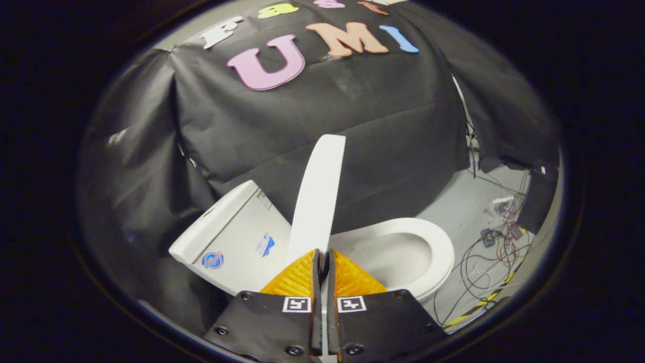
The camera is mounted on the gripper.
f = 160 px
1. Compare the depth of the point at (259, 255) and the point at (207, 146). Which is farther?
the point at (207, 146)
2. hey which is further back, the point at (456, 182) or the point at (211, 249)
the point at (456, 182)
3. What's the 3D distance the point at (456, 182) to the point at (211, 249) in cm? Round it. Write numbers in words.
one hundred thirty-nine centimetres
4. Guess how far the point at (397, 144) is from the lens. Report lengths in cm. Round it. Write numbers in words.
sixty-six centimetres
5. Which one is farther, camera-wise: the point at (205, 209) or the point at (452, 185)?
the point at (452, 185)
